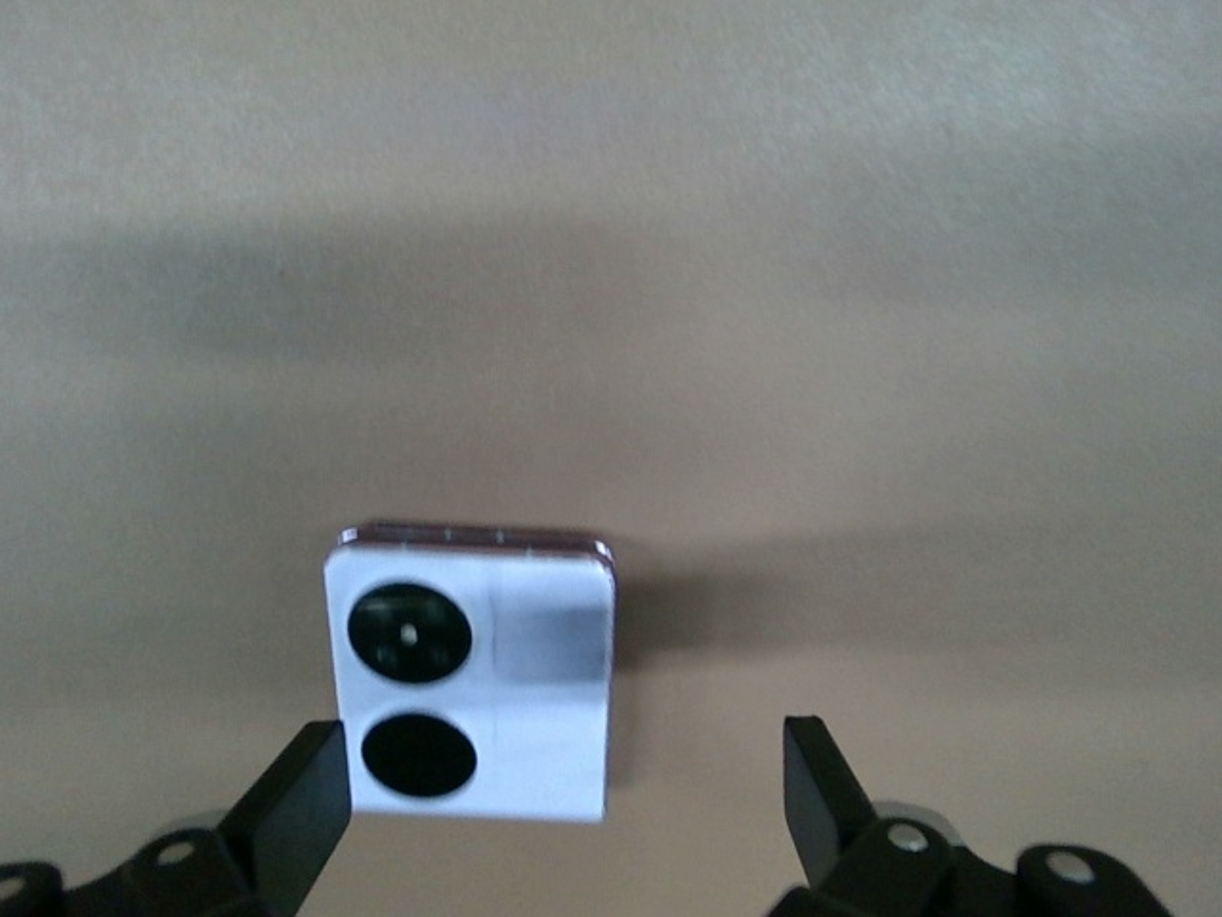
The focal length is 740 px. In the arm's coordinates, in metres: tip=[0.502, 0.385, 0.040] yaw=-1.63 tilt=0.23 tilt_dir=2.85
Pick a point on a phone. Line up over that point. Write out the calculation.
Phone: pixel (476, 679)
Where the gripper would land: (576, 666)
Error right in the picture ≈ -0.026 m
Error up in the picture ≈ -0.005 m
Picture right, in the arm's axes = (cos(yaw), sin(yaw)) = (cos(-1.63), sin(-1.63)) = (-0.059, -0.998)
Picture up, in the arm's axes = (-sin(yaw), cos(yaw)) = (0.998, -0.059)
Move = error right * picture right + error up * picture up = -0.026 * (-0.059, -0.998) + (-0.005) * (0.998, -0.059) = (-0.003, 0.026) m
Target = tip + move = (0.502, 0.385) + (-0.003, 0.026) = (0.499, 0.411) m
Distance to move = sqrt((-0.003)^2 + 0.026^2) = 0.026 m
Already lined up (within 0.02 m)? 0.026 >= 0.02, so no
